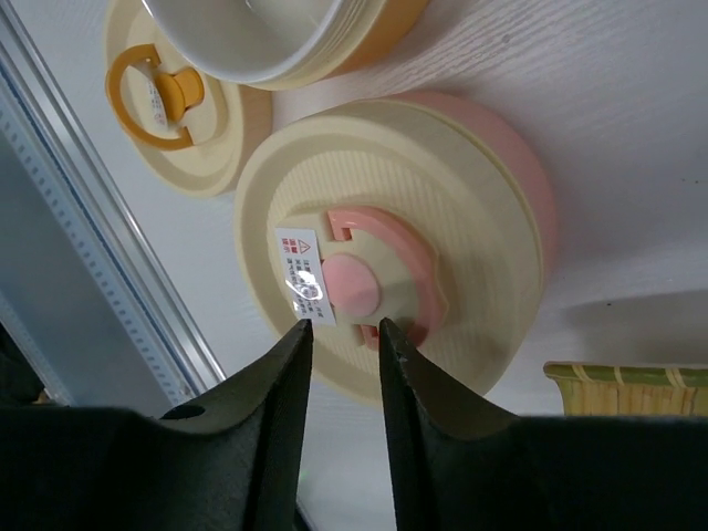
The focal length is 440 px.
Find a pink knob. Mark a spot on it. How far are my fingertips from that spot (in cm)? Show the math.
Where the fingertips would meet: pixel (343, 328), depth ≈ 14.9 cm
Pink knob: pixel (364, 282), depth ≈ 14.9 cm
Forward = object depth − fingertip depth = 14.9 − 14.9 = 0.0 cm
Right of the fingertips ≈ 0.7 cm
Down from the fingertips ≈ -1.6 cm
Distance = √(forward² + right² + down²) = √(0.0² + 0.7² + (-1.6)²) = 1.7 cm
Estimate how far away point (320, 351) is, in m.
0.186
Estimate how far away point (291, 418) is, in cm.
9.5
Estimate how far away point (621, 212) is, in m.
0.154
